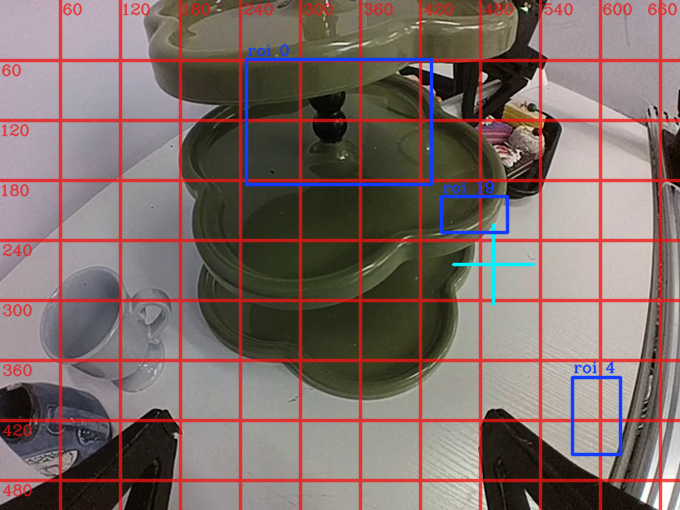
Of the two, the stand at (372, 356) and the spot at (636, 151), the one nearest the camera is the stand at (372, 356).
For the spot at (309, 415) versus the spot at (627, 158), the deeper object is the spot at (627, 158).
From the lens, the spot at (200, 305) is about 33.2 cm away.
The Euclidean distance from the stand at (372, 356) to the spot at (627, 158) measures 55.6 cm.
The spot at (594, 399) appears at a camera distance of 24.6 cm.
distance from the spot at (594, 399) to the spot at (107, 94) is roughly 69.3 cm
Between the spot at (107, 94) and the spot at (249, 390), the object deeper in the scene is the spot at (107, 94).
